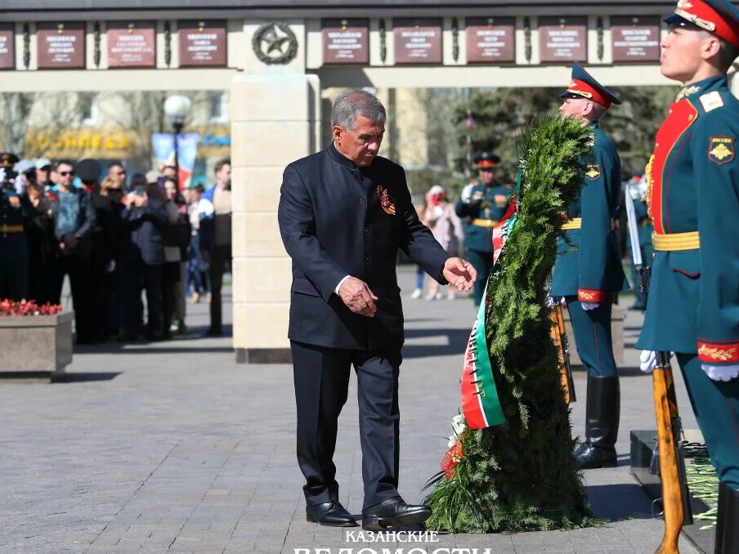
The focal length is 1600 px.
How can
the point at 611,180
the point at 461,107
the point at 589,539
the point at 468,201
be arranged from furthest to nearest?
the point at 461,107, the point at 468,201, the point at 611,180, the point at 589,539

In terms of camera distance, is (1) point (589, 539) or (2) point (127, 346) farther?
(2) point (127, 346)

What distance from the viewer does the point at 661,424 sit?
5.58m

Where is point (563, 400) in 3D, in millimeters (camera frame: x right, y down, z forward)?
(856, 546, 7033)

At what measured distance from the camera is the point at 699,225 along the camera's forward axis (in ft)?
17.4

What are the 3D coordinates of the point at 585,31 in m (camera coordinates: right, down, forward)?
(1.99, -2.26, 14.64)

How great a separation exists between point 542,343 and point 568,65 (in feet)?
26.8

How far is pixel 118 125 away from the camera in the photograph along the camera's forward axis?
5815 cm

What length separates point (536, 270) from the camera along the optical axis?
22.2 feet

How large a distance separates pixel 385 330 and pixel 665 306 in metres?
1.82

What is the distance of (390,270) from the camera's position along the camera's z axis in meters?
7.23

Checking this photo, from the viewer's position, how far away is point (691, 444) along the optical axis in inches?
314

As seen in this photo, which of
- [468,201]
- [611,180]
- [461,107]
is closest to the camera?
[611,180]

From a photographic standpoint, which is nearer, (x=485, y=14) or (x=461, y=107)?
(x=485, y=14)

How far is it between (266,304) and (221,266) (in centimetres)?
401

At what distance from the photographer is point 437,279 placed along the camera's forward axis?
723 centimetres

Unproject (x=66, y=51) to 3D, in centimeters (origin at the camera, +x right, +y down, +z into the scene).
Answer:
(-278, -207, 1470)

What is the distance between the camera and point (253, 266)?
14.6 meters

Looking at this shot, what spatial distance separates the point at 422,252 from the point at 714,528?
6.32 ft

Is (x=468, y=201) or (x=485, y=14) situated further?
(x=468, y=201)

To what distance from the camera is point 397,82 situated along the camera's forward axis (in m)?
14.6

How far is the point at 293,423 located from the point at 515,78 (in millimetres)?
5196

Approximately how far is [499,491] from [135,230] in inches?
479
